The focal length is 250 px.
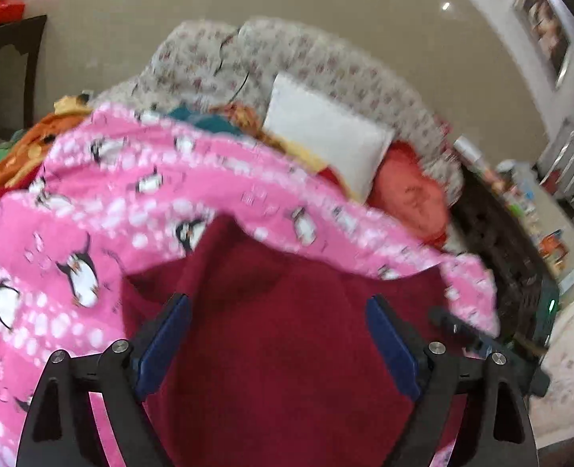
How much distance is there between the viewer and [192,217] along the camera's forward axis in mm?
215

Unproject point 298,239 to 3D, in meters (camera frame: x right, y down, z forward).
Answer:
(0.013, 0.006, 0.276)

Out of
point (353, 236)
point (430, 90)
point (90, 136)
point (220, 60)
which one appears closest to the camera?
point (90, 136)

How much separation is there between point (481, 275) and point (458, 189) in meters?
0.52

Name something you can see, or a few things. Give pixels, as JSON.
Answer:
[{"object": "pink penguin blanket", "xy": [63, 229]}]

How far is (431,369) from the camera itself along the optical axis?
2.43 inches

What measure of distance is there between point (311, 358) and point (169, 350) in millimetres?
130

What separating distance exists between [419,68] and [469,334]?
120.0cm

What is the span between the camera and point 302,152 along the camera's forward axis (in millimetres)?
583

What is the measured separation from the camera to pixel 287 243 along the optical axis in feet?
0.85

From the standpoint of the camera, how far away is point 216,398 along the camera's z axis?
0.13 metres

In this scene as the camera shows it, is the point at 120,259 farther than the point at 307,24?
No

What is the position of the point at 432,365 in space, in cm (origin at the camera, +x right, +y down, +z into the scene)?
(4.9, 4.4, 6.3)

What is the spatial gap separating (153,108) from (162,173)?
41.8 cm

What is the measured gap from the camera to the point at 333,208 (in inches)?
15.02

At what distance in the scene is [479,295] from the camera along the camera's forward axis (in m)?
0.47

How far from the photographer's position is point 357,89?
672 mm

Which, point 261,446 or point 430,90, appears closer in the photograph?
point 261,446
